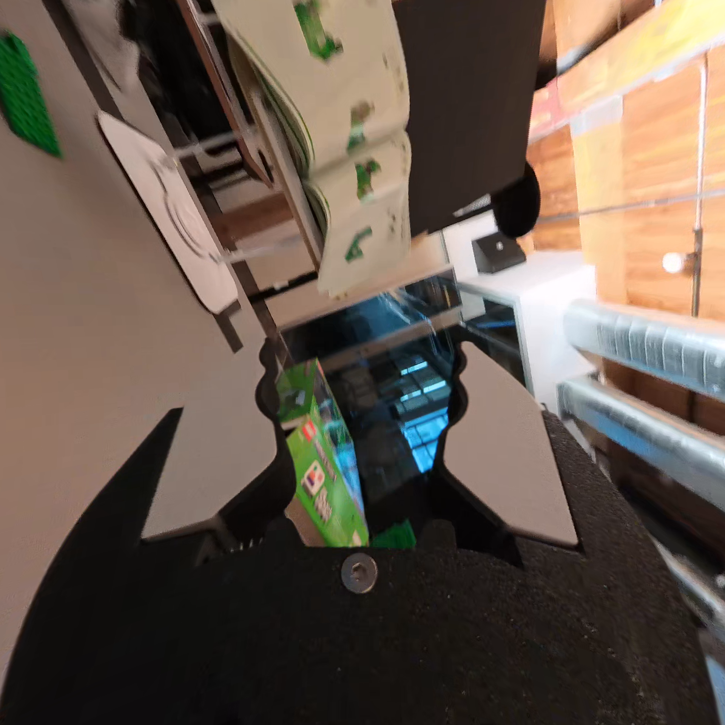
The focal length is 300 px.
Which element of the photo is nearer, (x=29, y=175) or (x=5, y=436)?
(x=5, y=436)

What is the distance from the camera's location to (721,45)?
174.4cm

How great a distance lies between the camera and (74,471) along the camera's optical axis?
16.1 cm

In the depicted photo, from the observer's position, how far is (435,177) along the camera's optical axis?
0.499 metres

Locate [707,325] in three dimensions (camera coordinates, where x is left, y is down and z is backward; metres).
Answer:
(-2.126, -0.229, -1.875)

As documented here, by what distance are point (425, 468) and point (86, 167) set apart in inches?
200.52

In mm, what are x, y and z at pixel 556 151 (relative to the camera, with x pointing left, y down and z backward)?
(-1937, -2107, -3044)

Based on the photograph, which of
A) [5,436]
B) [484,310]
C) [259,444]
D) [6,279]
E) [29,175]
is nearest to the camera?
[259,444]

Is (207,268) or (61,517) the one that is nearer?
(61,517)

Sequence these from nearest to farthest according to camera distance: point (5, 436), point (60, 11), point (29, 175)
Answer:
1. point (5, 436)
2. point (29, 175)
3. point (60, 11)

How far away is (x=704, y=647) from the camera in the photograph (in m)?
2.666

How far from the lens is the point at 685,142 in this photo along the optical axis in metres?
2.056

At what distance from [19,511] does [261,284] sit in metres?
3.912

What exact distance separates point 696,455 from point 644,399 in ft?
4.339

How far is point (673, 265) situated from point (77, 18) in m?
3.185

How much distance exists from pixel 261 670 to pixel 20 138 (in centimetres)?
33.6

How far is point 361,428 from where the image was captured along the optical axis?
3900 mm

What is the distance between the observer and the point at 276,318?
3.916m

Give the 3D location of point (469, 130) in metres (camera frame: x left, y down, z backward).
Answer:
(-0.170, -0.368, -0.482)

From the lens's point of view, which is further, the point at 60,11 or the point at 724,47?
the point at 724,47

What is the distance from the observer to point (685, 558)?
2.668m

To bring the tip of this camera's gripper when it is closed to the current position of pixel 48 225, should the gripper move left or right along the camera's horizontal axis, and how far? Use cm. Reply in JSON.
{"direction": "left", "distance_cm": 20.9}

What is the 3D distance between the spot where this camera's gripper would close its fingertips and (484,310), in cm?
410.7

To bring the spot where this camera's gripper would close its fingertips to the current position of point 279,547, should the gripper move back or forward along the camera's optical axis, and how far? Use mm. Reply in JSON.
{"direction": "back", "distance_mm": 88}

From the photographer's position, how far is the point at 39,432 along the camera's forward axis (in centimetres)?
15.2

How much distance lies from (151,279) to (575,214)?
3.196m

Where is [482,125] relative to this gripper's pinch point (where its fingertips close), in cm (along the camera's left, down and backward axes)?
(-19.3, -37.2, -34.6)
